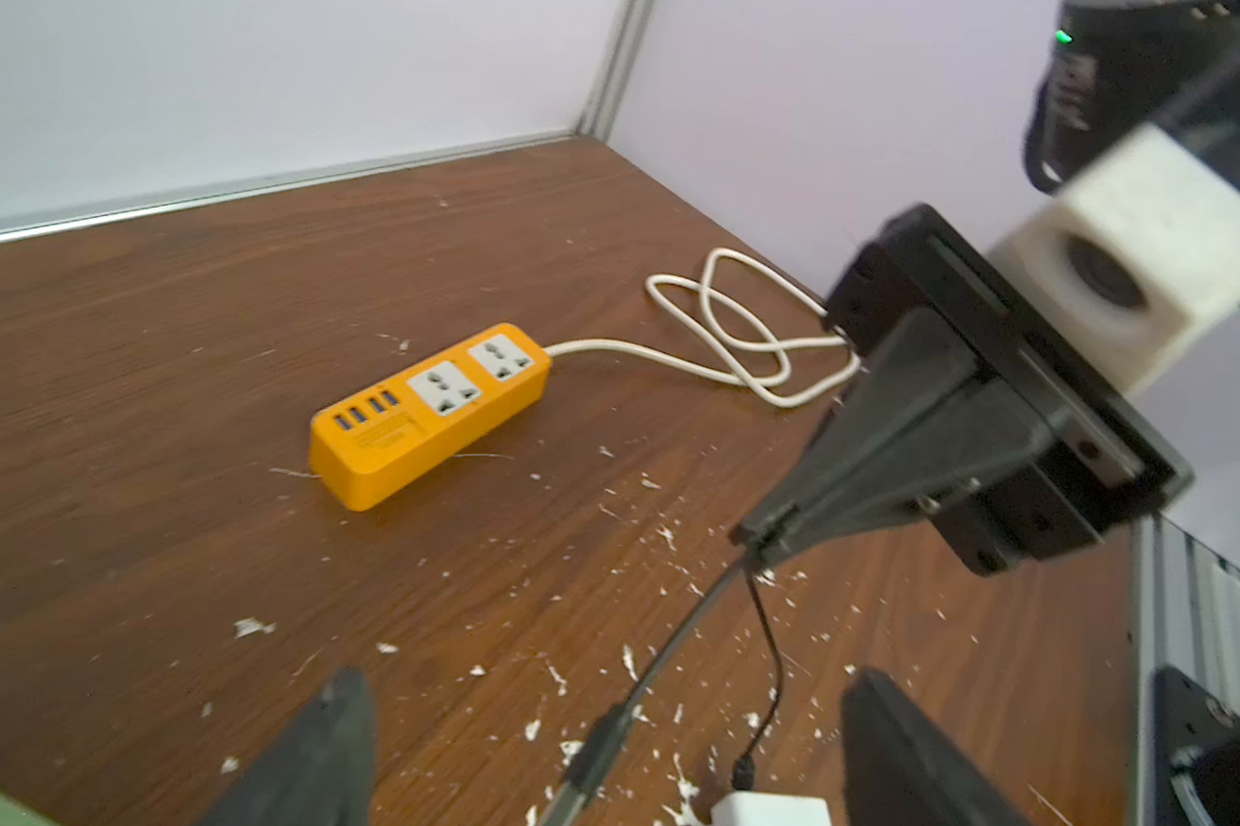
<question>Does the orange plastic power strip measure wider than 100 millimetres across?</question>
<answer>No.</answer>
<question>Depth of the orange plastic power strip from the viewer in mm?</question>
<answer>351 millimetres.</answer>
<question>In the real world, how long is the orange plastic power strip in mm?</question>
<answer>156 millimetres.</answer>
